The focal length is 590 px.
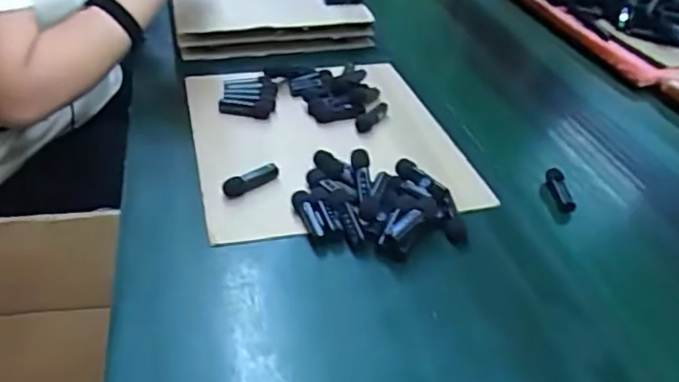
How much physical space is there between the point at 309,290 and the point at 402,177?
166mm

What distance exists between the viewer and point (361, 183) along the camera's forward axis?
1.935 ft

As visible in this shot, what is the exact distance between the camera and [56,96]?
70.1 centimetres

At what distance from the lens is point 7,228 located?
2.214ft

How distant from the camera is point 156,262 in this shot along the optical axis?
0.547 m

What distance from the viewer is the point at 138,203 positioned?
0.620m

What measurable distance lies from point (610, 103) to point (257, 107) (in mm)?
584

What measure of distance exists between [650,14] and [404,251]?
804mm

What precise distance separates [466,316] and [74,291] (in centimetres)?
52.1

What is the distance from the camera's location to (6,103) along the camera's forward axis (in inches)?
27.49

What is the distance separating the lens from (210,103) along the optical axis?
2.473ft

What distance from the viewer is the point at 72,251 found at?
714 mm

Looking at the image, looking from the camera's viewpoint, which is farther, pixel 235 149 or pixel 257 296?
pixel 235 149

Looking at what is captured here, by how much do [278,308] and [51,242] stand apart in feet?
1.191

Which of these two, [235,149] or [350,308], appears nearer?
[350,308]

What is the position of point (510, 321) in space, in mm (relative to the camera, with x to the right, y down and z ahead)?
(141, 108, 482)

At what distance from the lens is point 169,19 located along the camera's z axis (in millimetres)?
842

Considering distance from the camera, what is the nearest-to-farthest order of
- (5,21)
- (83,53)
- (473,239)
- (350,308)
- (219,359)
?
(219,359)
(350,308)
(473,239)
(5,21)
(83,53)

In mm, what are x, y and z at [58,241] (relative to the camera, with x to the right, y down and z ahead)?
(-335, 61, 701)

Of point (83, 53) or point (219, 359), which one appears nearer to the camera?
point (219, 359)

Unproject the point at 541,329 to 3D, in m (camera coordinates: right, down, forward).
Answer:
(0.165, 0.113, 0.478)

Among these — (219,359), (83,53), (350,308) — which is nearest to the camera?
(219,359)

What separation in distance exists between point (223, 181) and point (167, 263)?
0.106m
